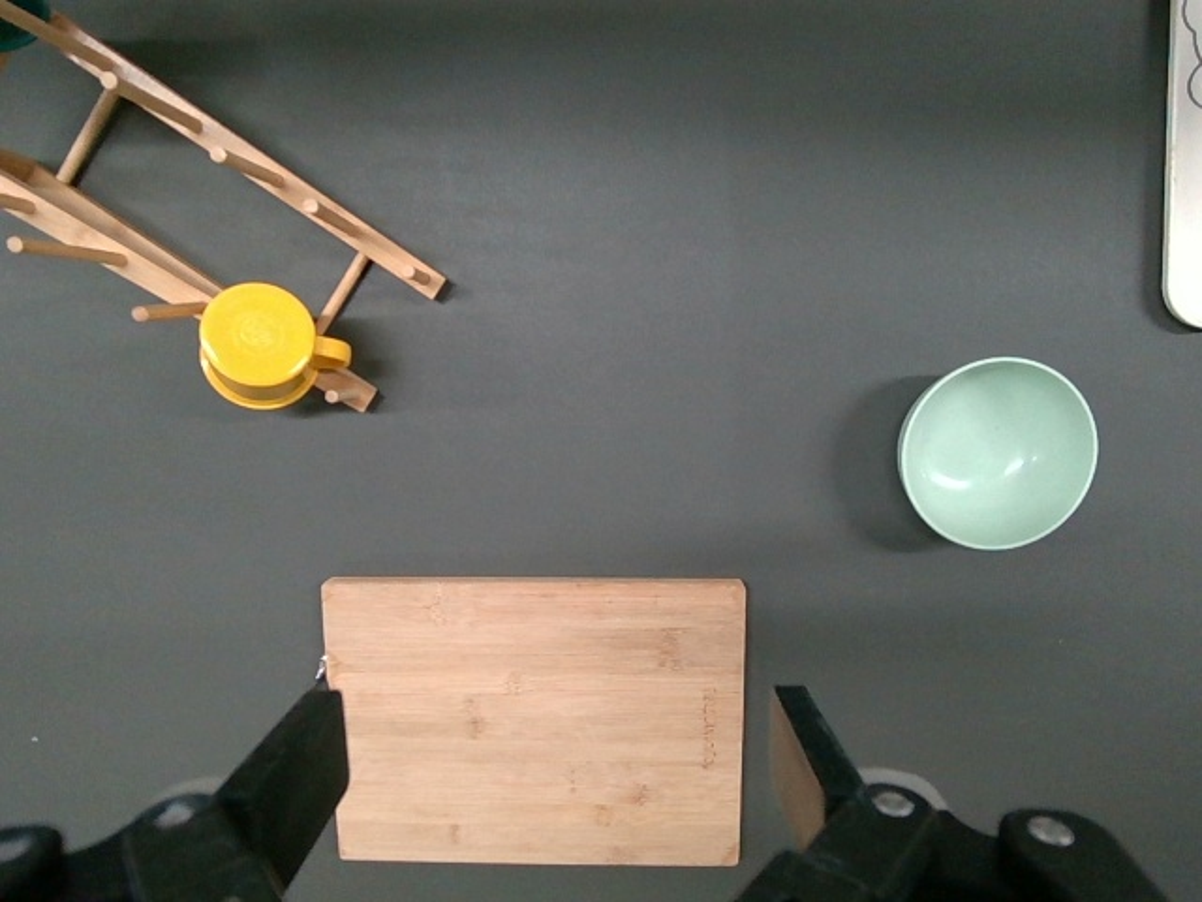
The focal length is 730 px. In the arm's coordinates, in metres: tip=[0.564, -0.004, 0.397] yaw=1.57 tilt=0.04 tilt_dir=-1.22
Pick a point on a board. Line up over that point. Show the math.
Board: at (536, 715)
Where the gripper would land: (614, 485)
Offset right in the picture ≈ -0.066 m
Offset up in the picture ≈ -0.182 m
Picture right, in the arm's axes = (cos(yaw), sin(yaw)) = (cos(1.57), sin(1.57)) = (0.001, 1.000)
Picture up, in the arm's axes = (-sin(yaw), cos(yaw)) = (-1.000, 0.001)
Move = offset right · picture right + offset up · picture up = -0.066 · (0.001, 1.000) + (-0.182) · (-1.000, 0.001) = (0.182, -0.066) m
Goal = tip + move = (0.564, -0.004) + (0.182, -0.066) = (0.746, -0.070) m
Length of the move = √(0.182² + (-0.066)²) = 0.194 m
Lined up already (within 0.02 m)? 0.194 ≥ 0.02, so no
